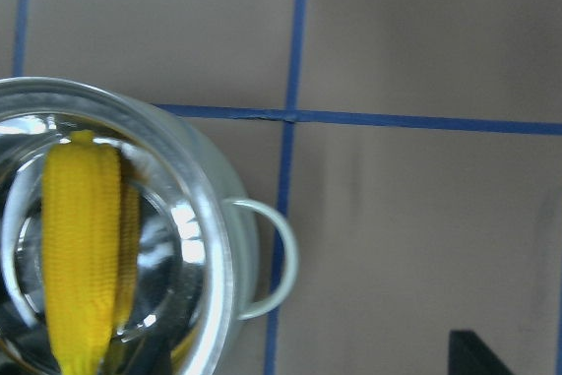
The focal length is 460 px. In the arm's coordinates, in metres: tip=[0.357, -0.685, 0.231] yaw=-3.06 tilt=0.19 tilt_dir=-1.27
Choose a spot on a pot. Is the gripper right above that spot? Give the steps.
Pot: pixel (173, 291)
Where the gripper would land: (301, 266)
Offset right in the image: about -0.093 m
Offset up in the image: about -0.010 m
Image right, in the arm's axes = (cos(yaw), sin(yaw)) = (cos(-3.06), sin(-3.06)) = (-0.997, -0.082)
Image up, in the arm's axes = (-sin(yaw), cos(yaw)) = (0.082, -0.997)
Move = offset right * image right + offset up * image up = -0.093 * (-0.997, -0.082) + (-0.010) * (0.082, -0.997) = (0.092, 0.018) m
New position = tip + move = (0.357, -0.685) + (0.092, 0.018) = (0.449, -0.667) m
Distance to move = sqrt(0.092^2 + 0.018^2) = 0.094 m
Lined up (within 0.02 m)? 0.094 >= 0.02, so no
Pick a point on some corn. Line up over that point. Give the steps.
Corn: pixel (88, 205)
Where the gripper would land: (301, 266)
Offset right in the image: about -0.140 m
Offset up in the image: about 0.054 m
Image right, in the arm's axes = (cos(yaw), sin(yaw)) = (cos(-3.06), sin(-3.06)) = (-0.997, -0.082)
Image up, in the arm's axes = (-sin(yaw), cos(yaw)) = (0.082, -0.997)
Move = offset right * image right + offset up * image up = -0.140 * (-0.997, -0.082) + 0.054 * (0.082, -0.997) = (0.144, -0.042) m
New position = tip + move = (0.357, -0.685) + (0.144, -0.042) = (0.501, -0.727) m
Distance to move = sqrt(0.144^2 + (-0.042)^2) = 0.150 m
Lined up before moving (within 0.02 m)? 0.150 >= 0.02, so no
